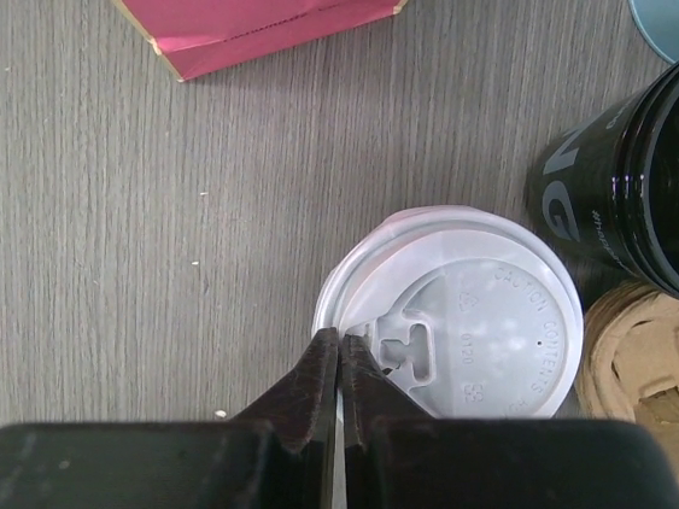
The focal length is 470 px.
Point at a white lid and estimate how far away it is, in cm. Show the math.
Location: (458, 308)
Edges: (364, 240), (569, 386)
Size in pixels = √((569 − 364)² + (386 − 240)²) = 252 px
Physical size ≈ 8.7 cm
Distance from the camera = focal length × physical size ÷ size in pixels = 470 × 8.7 ÷ 252 = 16.2 cm
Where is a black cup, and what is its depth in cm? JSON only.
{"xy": [630, 189], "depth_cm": 14.8}
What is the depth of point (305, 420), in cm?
7.9
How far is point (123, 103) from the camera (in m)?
0.22
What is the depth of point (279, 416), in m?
0.08
